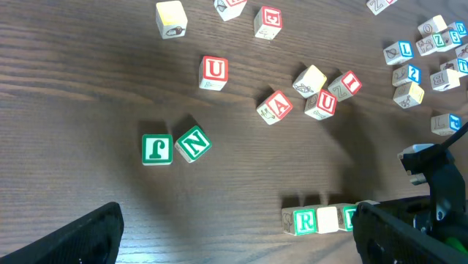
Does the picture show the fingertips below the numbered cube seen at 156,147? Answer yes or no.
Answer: yes
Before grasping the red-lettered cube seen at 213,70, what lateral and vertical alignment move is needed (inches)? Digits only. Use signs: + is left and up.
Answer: [1.0, 0.5]
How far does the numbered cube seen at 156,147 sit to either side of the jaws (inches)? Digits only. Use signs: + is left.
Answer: 3.2
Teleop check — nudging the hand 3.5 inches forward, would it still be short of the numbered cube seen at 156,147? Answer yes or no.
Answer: yes
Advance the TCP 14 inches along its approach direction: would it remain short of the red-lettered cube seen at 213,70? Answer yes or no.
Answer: no
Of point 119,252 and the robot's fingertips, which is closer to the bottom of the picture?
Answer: point 119,252
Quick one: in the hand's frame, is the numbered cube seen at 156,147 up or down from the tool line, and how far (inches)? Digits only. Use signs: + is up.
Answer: -2.0
